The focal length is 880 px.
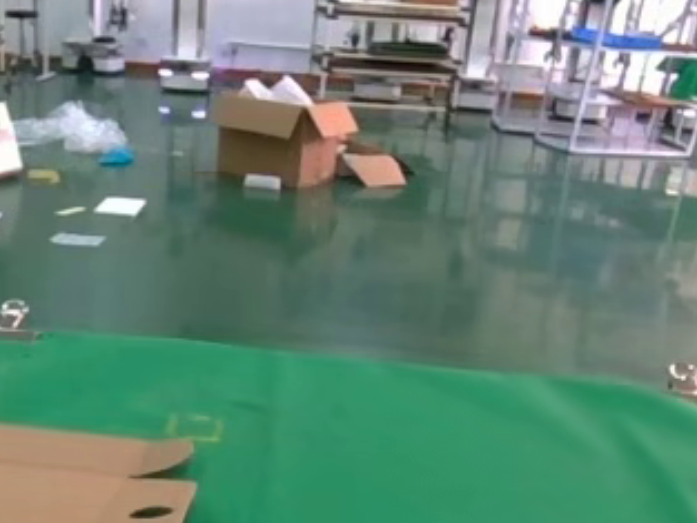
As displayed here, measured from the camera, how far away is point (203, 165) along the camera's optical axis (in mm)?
4342

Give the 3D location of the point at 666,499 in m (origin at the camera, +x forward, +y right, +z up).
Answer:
(0.593, 0.210, -0.159)

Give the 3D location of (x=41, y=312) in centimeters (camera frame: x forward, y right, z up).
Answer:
(261.8, -95.3, -15.6)

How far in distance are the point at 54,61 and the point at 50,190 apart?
95.72 inches

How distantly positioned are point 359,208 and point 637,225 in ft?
4.056

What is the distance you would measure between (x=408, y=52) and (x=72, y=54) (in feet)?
7.250

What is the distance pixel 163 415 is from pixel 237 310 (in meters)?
2.207

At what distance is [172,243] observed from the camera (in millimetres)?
3302

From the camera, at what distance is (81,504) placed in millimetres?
465

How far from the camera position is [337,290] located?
3057 mm

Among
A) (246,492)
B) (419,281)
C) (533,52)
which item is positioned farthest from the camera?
(533,52)

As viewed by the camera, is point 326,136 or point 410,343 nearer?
point 410,343

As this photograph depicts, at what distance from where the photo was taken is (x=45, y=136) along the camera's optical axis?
445.7 cm

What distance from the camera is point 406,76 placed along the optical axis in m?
5.731

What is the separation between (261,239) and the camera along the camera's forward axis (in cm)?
345.0

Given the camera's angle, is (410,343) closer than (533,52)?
Yes

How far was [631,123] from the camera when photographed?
18.395ft

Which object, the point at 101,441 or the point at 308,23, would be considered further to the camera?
the point at 308,23

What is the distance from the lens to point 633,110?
220.34 inches

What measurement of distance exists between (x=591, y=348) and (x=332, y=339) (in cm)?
81.1

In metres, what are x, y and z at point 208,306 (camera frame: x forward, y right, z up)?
(2.816, -0.459, -0.146)

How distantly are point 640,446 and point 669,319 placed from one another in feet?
8.466

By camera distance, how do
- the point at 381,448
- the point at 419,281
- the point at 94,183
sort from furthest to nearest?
the point at 94,183
the point at 419,281
the point at 381,448
